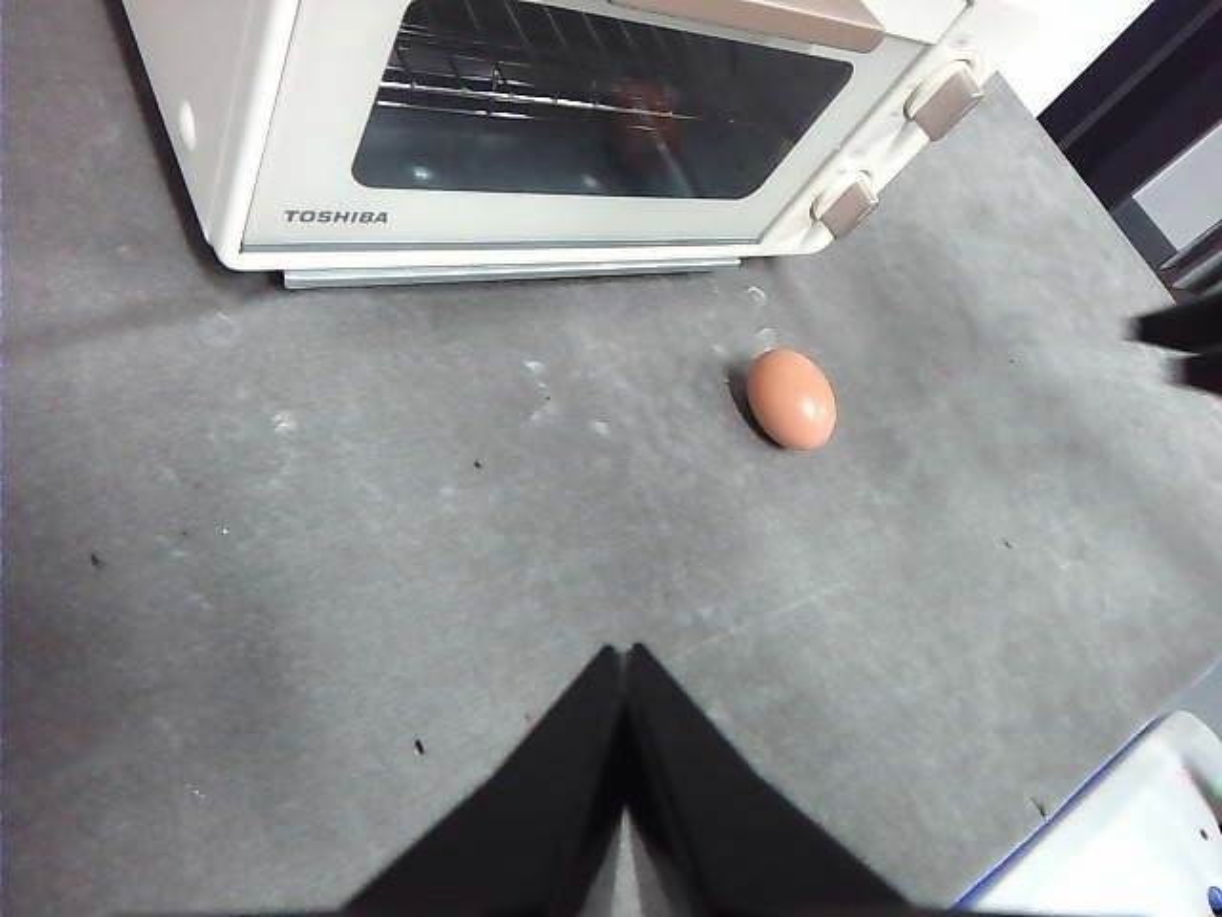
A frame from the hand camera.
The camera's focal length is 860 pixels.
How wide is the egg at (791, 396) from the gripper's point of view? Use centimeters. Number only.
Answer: 4.6
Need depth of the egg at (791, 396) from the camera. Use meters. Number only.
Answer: 0.469
